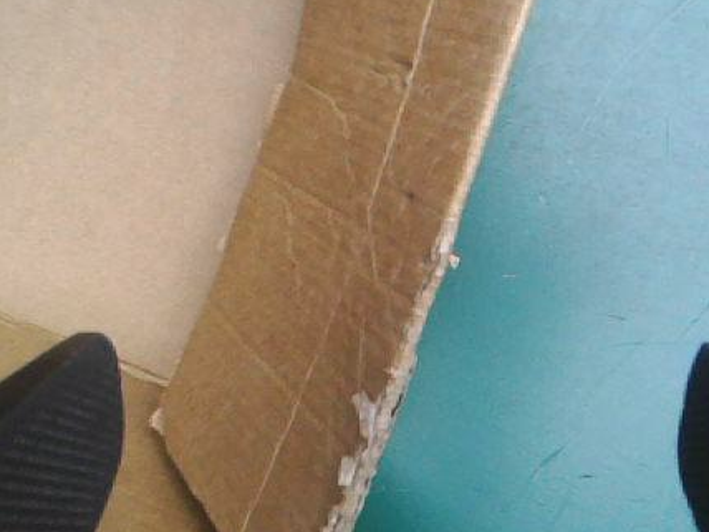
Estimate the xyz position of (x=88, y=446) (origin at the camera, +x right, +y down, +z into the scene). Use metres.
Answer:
(-0.035, 0.024, 0.114)

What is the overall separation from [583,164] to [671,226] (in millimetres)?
36

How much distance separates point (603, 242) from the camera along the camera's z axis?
28.2 cm

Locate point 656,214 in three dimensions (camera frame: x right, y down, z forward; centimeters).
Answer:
(10.4, -1.8, 27.8)

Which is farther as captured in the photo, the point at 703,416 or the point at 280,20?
the point at 280,20

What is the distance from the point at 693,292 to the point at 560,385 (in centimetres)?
5.6

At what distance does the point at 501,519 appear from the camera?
29.9 cm

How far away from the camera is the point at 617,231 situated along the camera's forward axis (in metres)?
0.281

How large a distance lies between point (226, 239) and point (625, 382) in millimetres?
146

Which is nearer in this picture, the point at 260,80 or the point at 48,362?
the point at 48,362

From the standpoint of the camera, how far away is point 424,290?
6.44 inches

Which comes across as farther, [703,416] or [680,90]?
[680,90]

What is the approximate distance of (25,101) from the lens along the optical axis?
0.959 ft

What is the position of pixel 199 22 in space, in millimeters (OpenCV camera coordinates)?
(-54, -85, 281)

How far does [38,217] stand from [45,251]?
12mm

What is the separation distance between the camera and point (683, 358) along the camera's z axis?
0.284 meters

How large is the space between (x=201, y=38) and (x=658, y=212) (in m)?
0.170

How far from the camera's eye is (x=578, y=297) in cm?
28.6

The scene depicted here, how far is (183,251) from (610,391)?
0.157 m

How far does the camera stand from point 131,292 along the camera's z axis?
0.295 metres

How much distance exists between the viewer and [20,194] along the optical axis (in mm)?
296
